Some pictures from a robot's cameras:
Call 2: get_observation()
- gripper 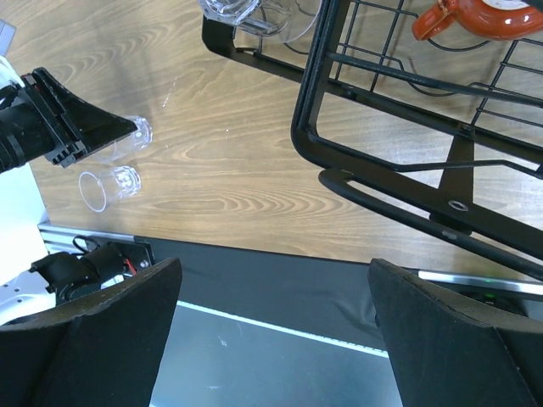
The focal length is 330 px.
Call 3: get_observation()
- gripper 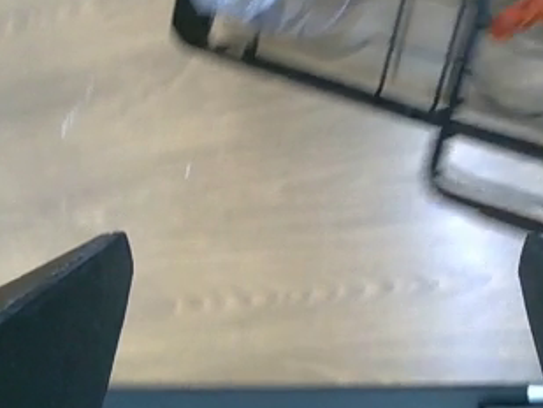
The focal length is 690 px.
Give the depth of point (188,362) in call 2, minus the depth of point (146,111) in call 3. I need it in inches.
5.7in

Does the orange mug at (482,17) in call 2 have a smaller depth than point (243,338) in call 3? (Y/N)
Y

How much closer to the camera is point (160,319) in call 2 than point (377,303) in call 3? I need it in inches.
14.0in

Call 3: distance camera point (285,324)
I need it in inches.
19.9in

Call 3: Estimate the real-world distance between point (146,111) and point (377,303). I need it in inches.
8.6in

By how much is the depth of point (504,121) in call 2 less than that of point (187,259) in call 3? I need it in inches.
10.1in

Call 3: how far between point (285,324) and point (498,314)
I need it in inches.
6.0in

